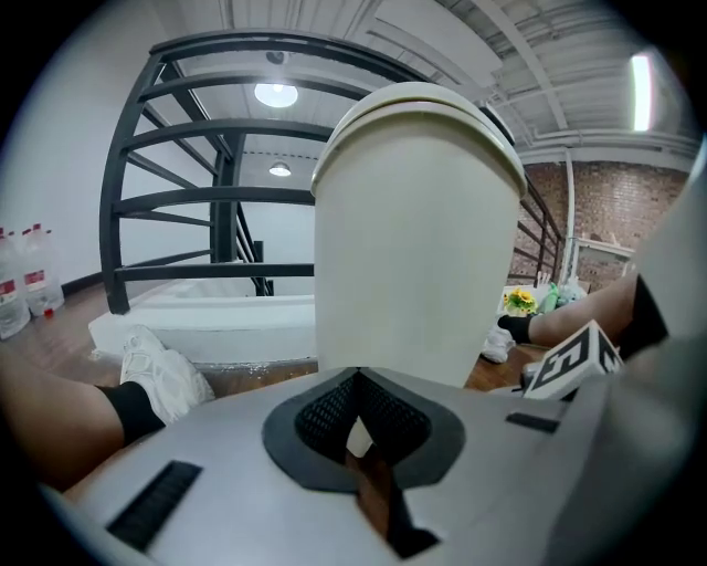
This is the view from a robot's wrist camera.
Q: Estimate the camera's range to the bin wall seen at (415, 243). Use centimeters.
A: I'd say 11.5 centimeters.
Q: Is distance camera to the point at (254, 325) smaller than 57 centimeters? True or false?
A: True.
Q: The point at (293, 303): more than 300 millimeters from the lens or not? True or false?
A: True.
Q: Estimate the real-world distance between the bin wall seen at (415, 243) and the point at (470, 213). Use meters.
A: Approximately 0.052 meters.
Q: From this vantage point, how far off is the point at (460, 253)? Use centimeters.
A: It's roughly 11.2 centimeters from the lens.
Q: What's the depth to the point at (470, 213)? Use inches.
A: It's 4.3 inches away.
